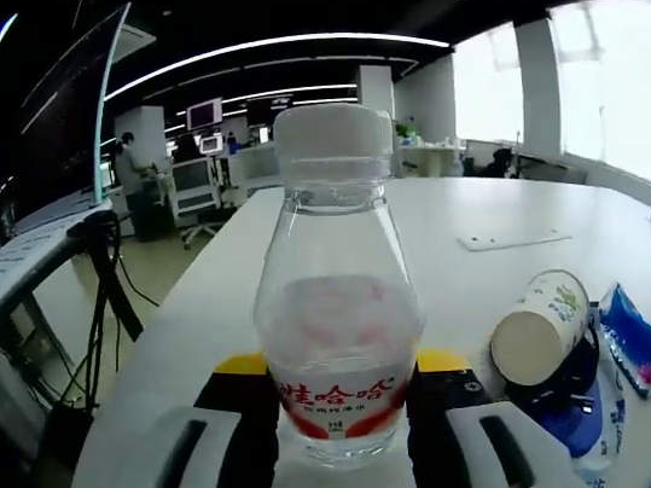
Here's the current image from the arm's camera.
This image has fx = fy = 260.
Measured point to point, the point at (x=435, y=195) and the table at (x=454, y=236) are 298 mm apart.
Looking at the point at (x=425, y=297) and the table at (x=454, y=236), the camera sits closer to the point at (x=425, y=297).
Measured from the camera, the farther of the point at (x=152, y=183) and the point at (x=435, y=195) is the point at (x=152, y=183).
